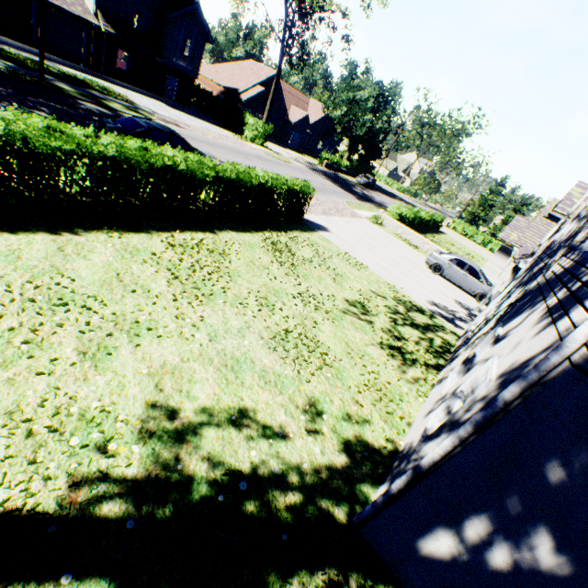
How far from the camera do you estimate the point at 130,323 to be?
5379 mm

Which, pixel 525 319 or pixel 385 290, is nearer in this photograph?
pixel 525 319

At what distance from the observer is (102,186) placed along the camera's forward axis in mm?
7582

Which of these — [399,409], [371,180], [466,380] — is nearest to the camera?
[466,380]

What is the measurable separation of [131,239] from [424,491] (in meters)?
7.97

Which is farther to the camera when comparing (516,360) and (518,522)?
(516,360)

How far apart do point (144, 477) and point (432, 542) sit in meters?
3.48

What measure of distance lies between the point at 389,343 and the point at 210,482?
647 centimetres

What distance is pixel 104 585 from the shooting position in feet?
9.09

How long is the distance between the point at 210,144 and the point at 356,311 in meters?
18.8

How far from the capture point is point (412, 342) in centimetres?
956

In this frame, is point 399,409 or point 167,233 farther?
point 167,233

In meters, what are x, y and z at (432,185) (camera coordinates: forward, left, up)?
(72.38, -34.04, 26.80)

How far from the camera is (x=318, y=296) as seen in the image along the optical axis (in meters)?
9.40

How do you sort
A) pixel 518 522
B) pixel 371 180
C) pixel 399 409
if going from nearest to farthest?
pixel 518 522 < pixel 399 409 < pixel 371 180

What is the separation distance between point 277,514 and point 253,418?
1.38m

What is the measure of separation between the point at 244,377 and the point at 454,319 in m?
11.1

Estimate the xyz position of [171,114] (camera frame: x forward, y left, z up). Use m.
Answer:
(25.38, 10.59, 15.50)

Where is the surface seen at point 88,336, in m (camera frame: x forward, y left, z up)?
(4.80, 3.36, -0.70)

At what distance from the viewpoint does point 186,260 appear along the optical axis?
7852 mm

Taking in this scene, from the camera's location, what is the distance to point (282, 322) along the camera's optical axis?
24.3 feet

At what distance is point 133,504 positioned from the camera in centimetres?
333

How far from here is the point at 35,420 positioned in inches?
141
